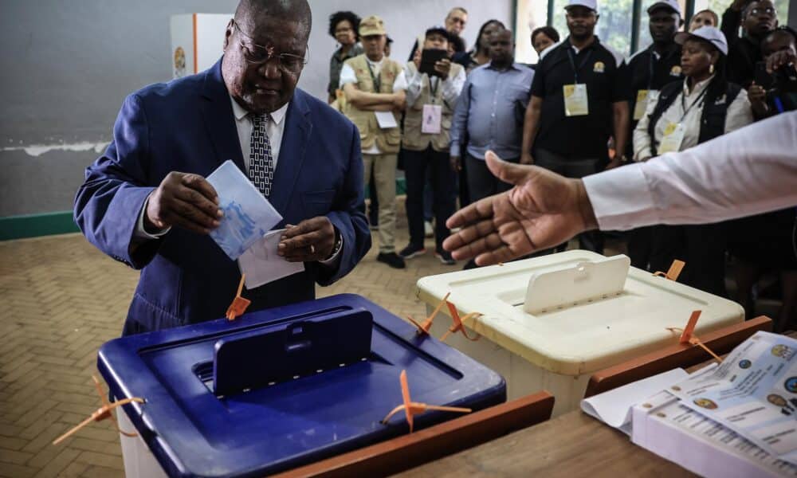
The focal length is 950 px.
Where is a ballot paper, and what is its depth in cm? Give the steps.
Location: (627, 398)
Edge pixels: (591, 416), (685, 371)
Span in the image = sqrt((685 - 591)^2 + (416 - 371)^2) = 104 px
True span ≈ 18.1 cm
Depth = focal length * true span / span in the image = 950 * 18.1 / 104 = 165.3 cm
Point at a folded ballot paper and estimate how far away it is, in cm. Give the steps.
Location: (240, 211)
Edge pixels: (228, 159), (248, 248)
Span in the image = sqrt((248 - 228)^2 + (248 - 159)^2) = 91 px
True span ≈ 18.4 cm
Depth = focal length * true span / span in the image = 950 * 18.4 / 91 = 192.1 cm
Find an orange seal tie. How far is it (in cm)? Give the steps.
Location: (102, 413)
Edge pixels: (53, 441), (138, 397)
Span in the image = sqrt((138 - 53)^2 + (441 - 397)^2) = 96 px
True span ≈ 15.5 cm
Depth = focal length * true span / span in the image = 950 * 15.5 / 96 = 153.4 cm
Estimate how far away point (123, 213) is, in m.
1.957
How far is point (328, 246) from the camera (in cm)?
211.2
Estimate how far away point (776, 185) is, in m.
1.539
